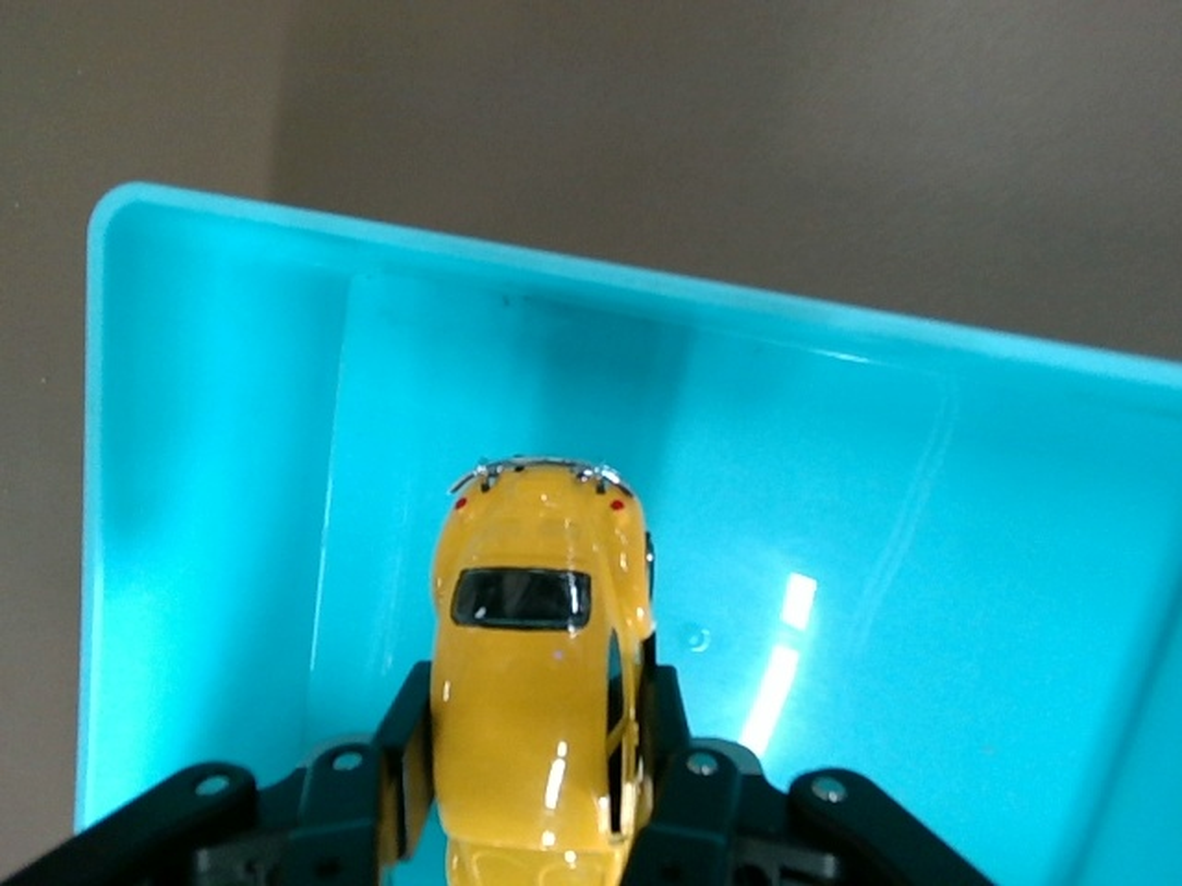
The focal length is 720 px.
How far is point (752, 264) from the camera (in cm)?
23.4
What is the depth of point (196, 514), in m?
0.21
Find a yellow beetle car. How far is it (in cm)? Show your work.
Pixel: (543, 558)
Edge pixels: (433, 671), (642, 673)
Apparent span = √((642 − 433)² + (673 − 671)²) = 209 px
Actual span ≈ 4.0 cm
Distance = focal length × actual span ÷ apparent span = 720 × 4.0 ÷ 209 = 13.8 cm
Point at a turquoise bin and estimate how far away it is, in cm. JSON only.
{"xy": [916, 517], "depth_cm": 23.7}
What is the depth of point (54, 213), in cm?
28.1
